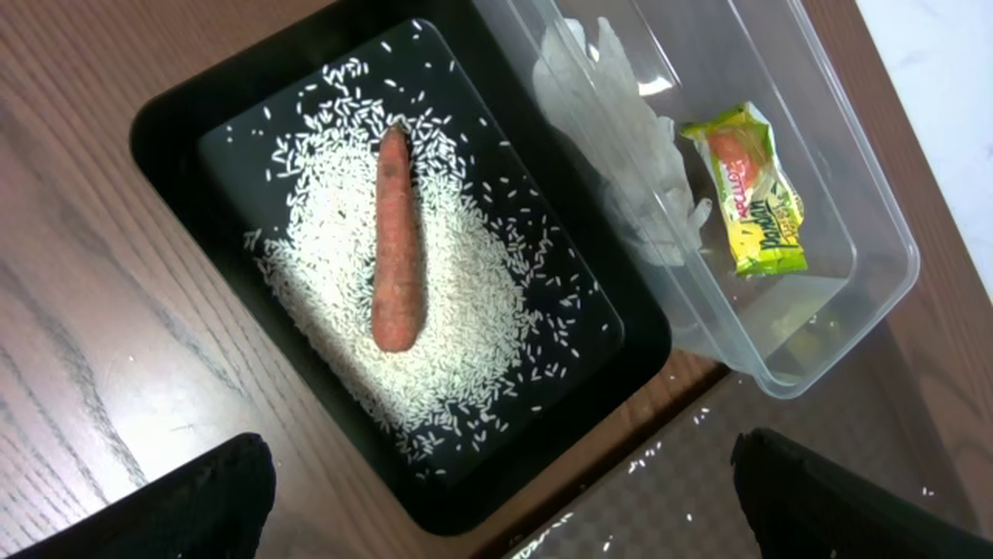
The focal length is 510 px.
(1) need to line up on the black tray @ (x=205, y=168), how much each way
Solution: To center the black tray on the tool axis, the gripper moves 6.3 in to the left and 0.3 in up.
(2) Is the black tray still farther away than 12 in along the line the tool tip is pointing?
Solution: no
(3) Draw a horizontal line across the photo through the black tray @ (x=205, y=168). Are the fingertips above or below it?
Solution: The fingertips appear below the black tray @ (x=205, y=168) in the photo.
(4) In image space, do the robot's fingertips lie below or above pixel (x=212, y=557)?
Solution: In the photo, the robot's fingertips are above pixel (x=212, y=557).
